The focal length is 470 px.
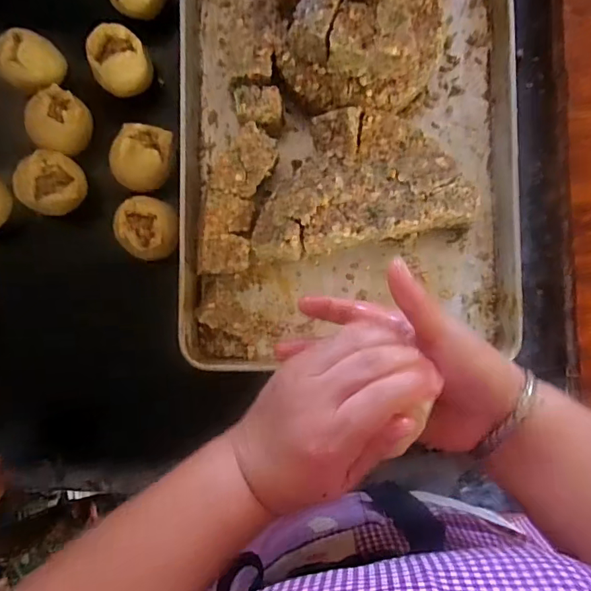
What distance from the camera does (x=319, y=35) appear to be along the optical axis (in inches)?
21.20

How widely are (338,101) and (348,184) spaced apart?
105 mm

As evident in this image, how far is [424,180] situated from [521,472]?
367mm

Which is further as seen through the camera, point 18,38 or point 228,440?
point 18,38

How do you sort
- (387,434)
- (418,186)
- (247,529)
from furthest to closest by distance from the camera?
(418,186) → (247,529) → (387,434)

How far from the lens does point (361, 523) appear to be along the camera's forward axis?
0.371m

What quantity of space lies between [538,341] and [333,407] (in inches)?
18.07

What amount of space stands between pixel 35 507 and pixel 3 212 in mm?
716

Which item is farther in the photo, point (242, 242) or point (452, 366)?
point (242, 242)

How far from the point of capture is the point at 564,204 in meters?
0.583

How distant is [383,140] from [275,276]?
8.26 inches

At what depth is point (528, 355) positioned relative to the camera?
60.6 cm

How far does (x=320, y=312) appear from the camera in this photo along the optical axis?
14.05 inches

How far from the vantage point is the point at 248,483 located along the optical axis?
28.4 cm

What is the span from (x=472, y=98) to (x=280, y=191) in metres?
0.279

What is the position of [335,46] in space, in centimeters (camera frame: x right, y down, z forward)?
(4.6, -27.0, 53.7)

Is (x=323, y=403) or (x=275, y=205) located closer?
(x=323, y=403)

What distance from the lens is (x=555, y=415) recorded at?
0.931 feet

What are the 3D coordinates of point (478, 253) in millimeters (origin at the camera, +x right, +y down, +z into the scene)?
(236, -51, 597)

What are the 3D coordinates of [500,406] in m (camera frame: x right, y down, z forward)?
(0.128, 0.069, 0.282)

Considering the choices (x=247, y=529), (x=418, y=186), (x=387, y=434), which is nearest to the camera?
(x=387, y=434)

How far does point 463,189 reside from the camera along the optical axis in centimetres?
55.6

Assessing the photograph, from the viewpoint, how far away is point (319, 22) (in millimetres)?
537
